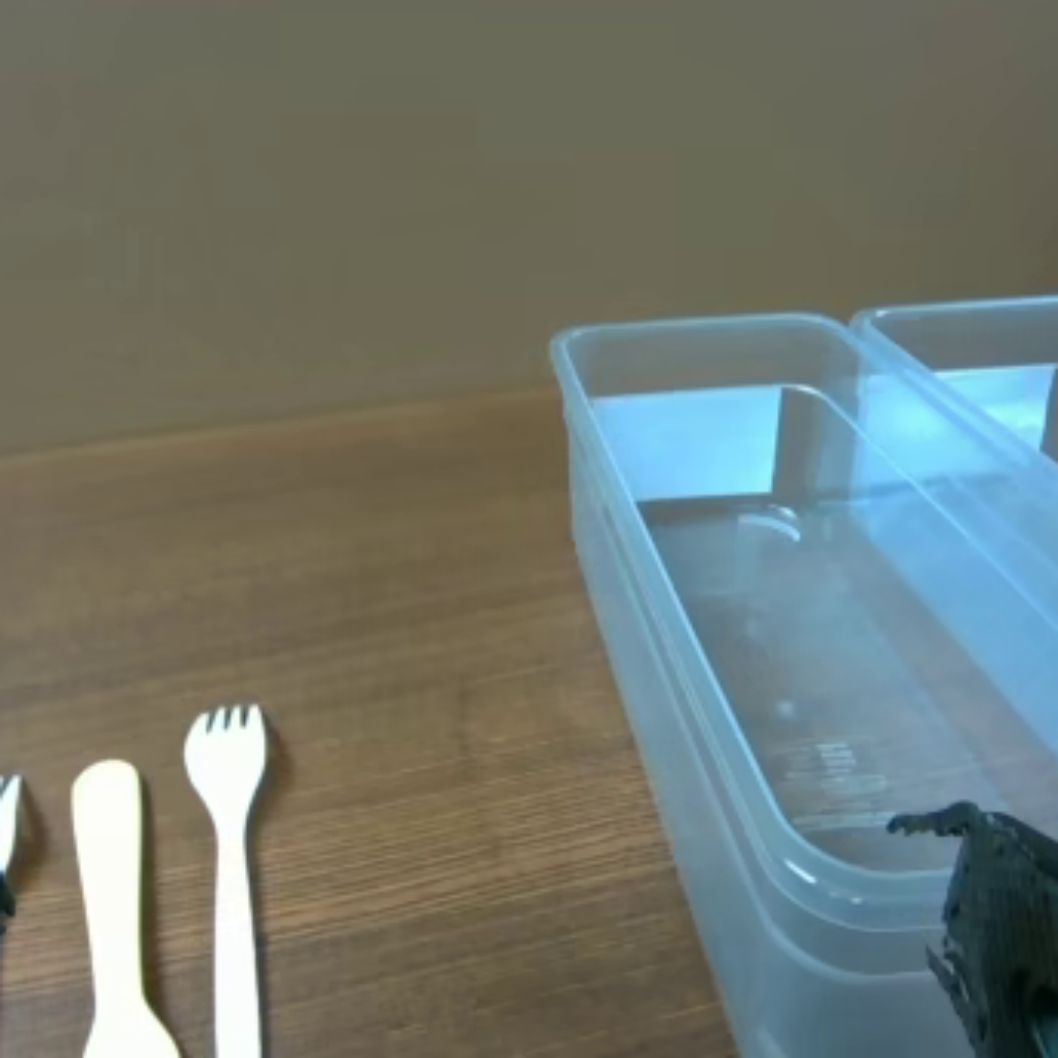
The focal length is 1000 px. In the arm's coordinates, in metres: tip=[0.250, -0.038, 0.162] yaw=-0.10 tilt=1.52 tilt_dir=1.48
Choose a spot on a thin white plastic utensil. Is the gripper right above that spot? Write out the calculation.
Thin white plastic utensil: pixel (124, 1001)
Going straight down, the gripper lands: below the picture
Offset right in the picture ≈ -0.103 m
Offset up in the picture ≈ 0.106 m
Picture right, in the arm's axes = (cos(yaw), sin(yaw)) = (cos(-0.10), sin(-0.10)) = (0.995, -0.100)
Picture up, in the arm's axes = (-sin(yaw), cos(yaw)) = (0.100, 0.995)
Move = offset right * picture right + offset up * picture up = -0.103 * (0.995, -0.100) + 0.106 * (0.100, 0.995) = (-0.092, 0.116) m
New position = tip + move = (0.250, -0.038) + (-0.092, 0.116) = (0.158, 0.078) m
Distance to move = sqrt((-0.092)^2 + 0.116^2) = 0.148 m
Lined up (within 0.02 m)? 0.148 >= 0.02, so no
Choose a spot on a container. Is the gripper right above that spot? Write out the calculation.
Container: pixel (841, 552)
Going straight down, the gripper lands: below the picture
Offset right in the picture ≈ 0.160 m
Offset up in the picture ≈ 0.326 m
Picture right, in the arm's axes = (cos(yaw), sin(yaw)) = (cos(-0.10), sin(-0.10)) = (0.995, -0.100)
Picture up, in the arm's axes = (-sin(yaw), cos(yaw)) = (0.100, 0.995)
Move = offset right * picture right + offset up * picture up = 0.160 * (0.995, -0.100) + 0.326 * (0.100, 0.995) = (0.192, 0.308) m
New position = tip + move = (0.250, -0.038) + (0.192, 0.308) = (0.442, 0.270) m
Distance to move = sqrt(0.192^2 + 0.308^2) = 0.363 m
Lined up (within 0.02 m)? 0.363 >= 0.02, so no
